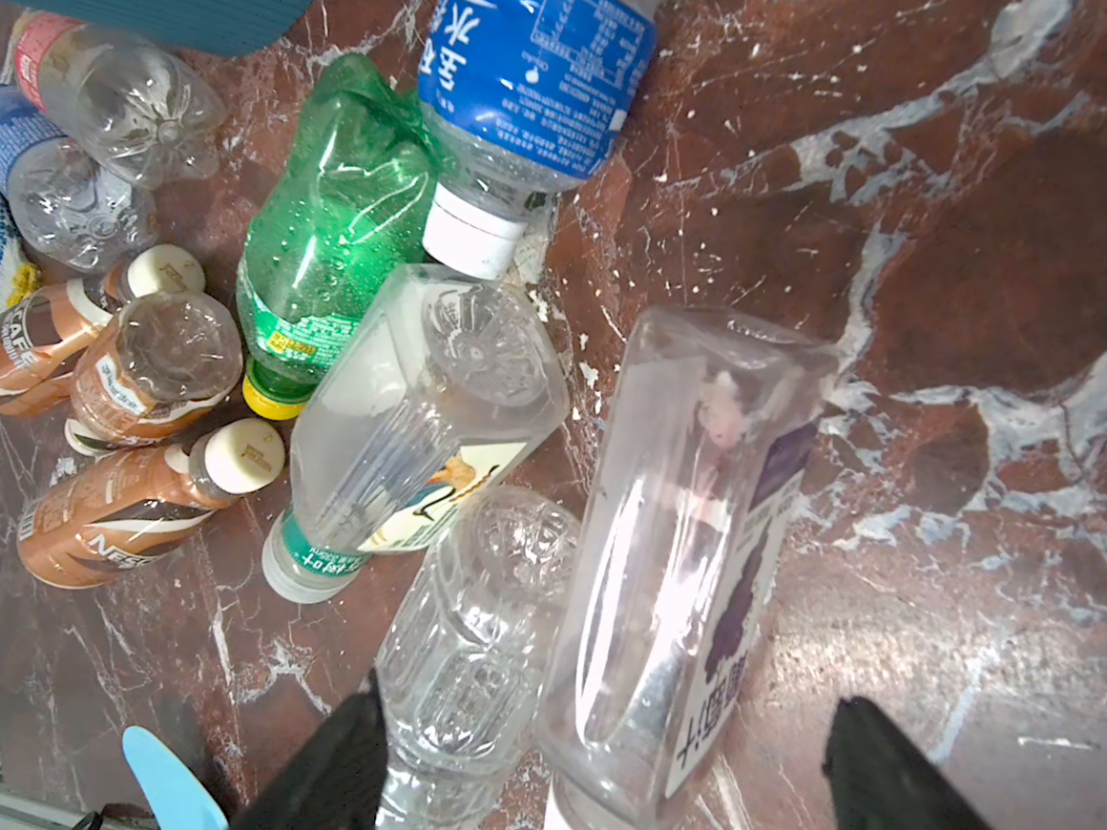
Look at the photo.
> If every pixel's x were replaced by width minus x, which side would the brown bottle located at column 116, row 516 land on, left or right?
Right
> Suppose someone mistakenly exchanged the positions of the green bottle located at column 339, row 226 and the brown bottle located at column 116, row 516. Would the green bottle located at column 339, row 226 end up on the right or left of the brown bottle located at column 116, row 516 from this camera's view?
Left
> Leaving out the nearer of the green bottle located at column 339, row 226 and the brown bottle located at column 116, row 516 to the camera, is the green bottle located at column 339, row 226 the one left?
No
